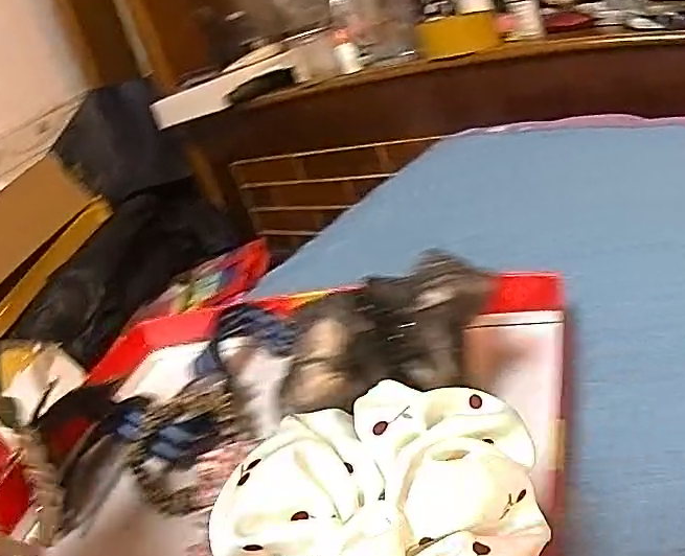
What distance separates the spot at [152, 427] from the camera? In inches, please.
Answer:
11 in
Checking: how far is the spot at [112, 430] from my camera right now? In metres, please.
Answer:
0.32 m
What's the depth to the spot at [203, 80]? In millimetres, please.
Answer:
1176 mm
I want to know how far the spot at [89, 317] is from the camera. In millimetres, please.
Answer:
989 mm
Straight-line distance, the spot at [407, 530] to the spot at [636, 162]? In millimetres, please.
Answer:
481 mm
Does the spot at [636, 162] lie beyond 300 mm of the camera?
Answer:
yep
